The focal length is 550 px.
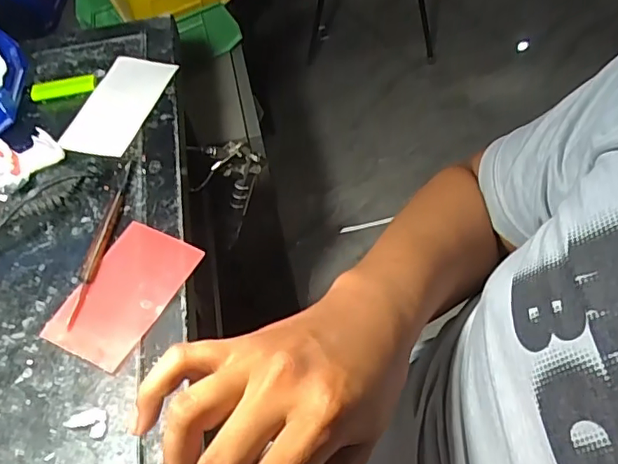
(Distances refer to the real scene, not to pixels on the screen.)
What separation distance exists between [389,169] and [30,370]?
117.5 cm

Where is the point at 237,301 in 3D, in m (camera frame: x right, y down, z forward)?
(-0.168, 0.165, 1.289)

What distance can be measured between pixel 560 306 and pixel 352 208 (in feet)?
3.852

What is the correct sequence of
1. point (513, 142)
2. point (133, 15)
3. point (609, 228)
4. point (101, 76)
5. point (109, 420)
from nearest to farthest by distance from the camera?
point (609, 228)
point (109, 420)
point (513, 142)
point (101, 76)
point (133, 15)

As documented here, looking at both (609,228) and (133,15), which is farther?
(133,15)

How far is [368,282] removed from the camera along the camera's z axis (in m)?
0.324

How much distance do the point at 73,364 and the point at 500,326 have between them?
0.302 metres

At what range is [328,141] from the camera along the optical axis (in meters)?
1.495

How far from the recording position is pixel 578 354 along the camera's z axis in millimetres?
246

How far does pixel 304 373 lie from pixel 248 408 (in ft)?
0.096

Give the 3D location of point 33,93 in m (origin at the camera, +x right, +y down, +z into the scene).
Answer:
(-0.294, -0.148, 0.581)

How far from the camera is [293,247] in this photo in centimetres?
127.4

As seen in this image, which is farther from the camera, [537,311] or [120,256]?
[120,256]

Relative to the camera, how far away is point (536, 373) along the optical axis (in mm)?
263

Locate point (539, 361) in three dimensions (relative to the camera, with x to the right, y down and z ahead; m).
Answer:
(0.112, 0.062, 0.263)

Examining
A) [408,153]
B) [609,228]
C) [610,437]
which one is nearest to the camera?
[610,437]

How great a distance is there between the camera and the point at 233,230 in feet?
2.363

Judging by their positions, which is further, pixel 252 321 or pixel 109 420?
pixel 252 321

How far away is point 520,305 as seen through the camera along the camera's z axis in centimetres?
28.6

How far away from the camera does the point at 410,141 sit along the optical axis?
149.2 cm

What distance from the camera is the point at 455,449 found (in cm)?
30.8

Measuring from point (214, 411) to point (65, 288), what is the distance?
25.5 centimetres

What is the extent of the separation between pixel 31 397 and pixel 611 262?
0.380m
